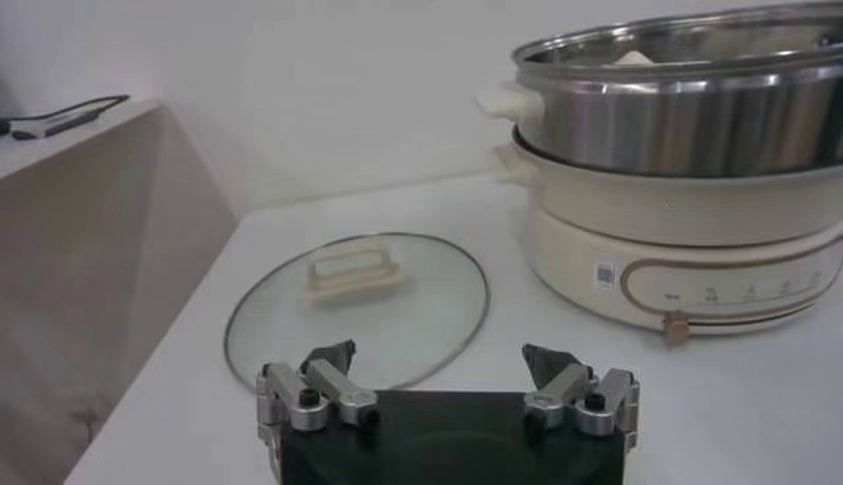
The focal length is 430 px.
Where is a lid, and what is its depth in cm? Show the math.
Pixel: (387, 290)
Edge pixels: (235, 311), (486, 311)
Span in the image = 486 - 235 = 251 px
Real span ≈ 27.8 cm
Distance = focal length × real span / span in the image = 430 × 27.8 / 251 = 47.6 cm
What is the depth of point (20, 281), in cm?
77.2
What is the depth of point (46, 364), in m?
0.870
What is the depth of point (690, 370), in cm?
33.5
